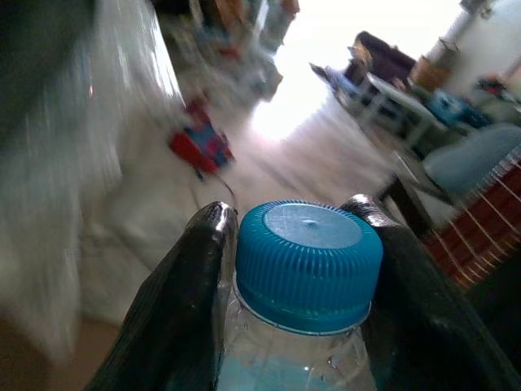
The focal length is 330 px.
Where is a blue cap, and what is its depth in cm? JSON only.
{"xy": [308, 262], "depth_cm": 6.1}
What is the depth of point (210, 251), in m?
0.07
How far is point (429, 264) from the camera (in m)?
0.06
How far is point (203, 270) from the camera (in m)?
0.06
